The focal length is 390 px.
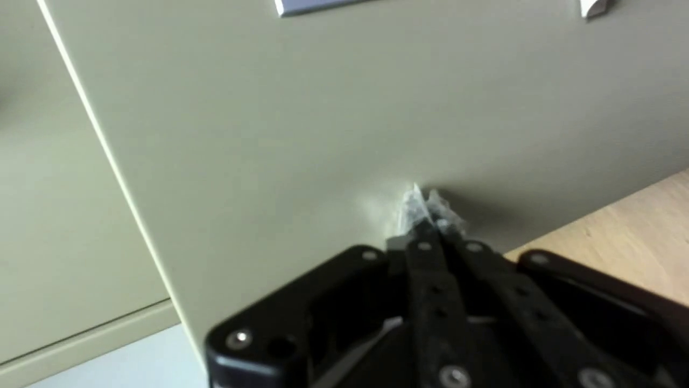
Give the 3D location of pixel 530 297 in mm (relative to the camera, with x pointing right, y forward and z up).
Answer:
(45, 96, -25)

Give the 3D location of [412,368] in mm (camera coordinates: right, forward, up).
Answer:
(12, 74, -32)

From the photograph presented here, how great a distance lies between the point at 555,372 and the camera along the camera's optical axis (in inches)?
2.85

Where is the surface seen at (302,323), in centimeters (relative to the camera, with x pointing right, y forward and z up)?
(-1.0, 8.5, -2.8)

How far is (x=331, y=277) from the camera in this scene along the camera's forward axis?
0.352 feet

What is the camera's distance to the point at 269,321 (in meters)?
0.084

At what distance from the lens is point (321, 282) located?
104 mm

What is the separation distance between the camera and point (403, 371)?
0.229ft

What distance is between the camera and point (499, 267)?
4.57 inches

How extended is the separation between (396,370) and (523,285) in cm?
4.2

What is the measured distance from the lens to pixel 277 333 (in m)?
0.081

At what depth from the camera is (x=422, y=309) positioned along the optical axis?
0.089 m

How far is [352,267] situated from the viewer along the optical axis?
0.114 metres

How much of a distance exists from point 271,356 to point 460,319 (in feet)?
0.123
